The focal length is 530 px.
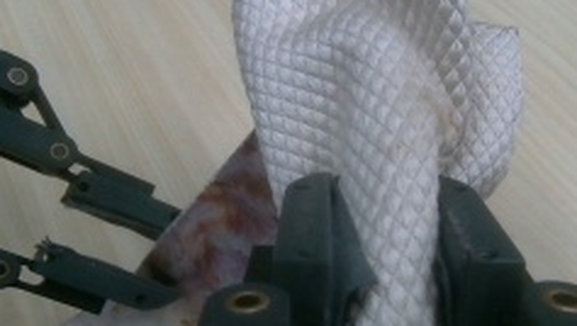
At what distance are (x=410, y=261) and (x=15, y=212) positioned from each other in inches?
8.11

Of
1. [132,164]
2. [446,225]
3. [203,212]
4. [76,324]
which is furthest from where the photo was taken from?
[132,164]

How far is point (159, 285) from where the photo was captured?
0.512ft

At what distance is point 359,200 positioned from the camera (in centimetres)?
8.9

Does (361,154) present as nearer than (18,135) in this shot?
Yes

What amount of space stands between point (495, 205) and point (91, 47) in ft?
0.733

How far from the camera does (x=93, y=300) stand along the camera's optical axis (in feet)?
0.509

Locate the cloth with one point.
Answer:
(371, 96)

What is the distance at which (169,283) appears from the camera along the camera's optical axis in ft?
0.531

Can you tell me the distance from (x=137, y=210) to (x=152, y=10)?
185 mm

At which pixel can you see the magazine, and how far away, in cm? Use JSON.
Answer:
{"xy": [208, 227], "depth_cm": 14.3}

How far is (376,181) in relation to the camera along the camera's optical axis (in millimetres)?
88

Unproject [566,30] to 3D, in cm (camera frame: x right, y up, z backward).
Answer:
(16.5, 7.9, -30.5)

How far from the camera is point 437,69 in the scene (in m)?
0.106

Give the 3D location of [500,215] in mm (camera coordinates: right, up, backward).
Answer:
(95, -24, -231)

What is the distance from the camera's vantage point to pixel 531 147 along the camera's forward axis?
0.835 ft

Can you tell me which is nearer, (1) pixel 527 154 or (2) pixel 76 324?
(2) pixel 76 324

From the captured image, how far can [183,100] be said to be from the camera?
0.272 meters

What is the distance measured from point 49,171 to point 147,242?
0.076 meters
